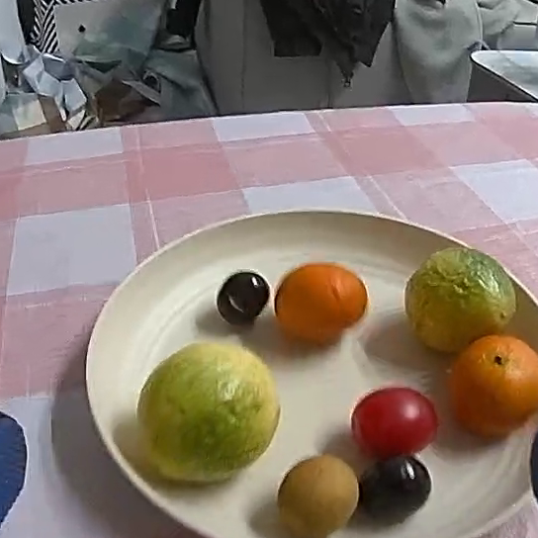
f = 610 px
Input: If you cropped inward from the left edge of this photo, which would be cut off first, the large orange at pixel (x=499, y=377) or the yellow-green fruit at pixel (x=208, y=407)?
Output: the yellow-green fruit
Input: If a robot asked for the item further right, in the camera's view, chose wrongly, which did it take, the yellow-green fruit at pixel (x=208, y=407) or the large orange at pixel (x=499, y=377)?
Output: the yellow-green fruit
